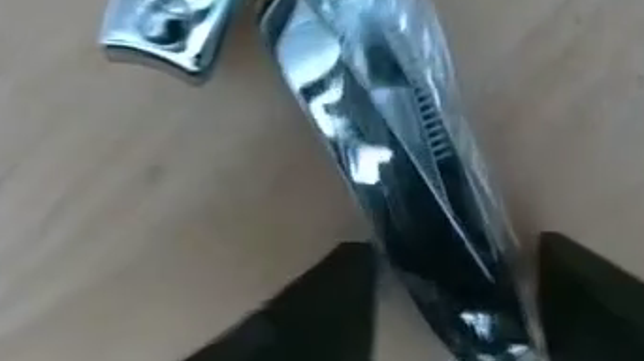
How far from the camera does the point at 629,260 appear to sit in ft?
0.346

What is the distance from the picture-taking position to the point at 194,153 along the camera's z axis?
0.102m

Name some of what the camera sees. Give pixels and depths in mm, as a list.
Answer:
- wrapped silver nail clipper [400, 160]: 90 mm

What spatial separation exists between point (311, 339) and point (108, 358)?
59mm

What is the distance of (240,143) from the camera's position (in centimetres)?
10.1

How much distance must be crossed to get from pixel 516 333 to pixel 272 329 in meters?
0.048

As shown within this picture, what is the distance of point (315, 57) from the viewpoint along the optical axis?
88 mm

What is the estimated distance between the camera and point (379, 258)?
0.104 m

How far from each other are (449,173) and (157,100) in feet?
0.156

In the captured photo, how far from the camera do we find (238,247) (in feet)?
0.350

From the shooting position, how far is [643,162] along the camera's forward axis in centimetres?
10.0

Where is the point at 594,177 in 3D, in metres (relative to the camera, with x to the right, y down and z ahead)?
(0.047, 0.000, 0.101)

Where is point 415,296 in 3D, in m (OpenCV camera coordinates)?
(0.015, 0.018, 0.098)

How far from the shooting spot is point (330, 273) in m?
0.088

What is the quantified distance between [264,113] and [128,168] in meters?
0.024

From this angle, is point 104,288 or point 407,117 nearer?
point 407,117
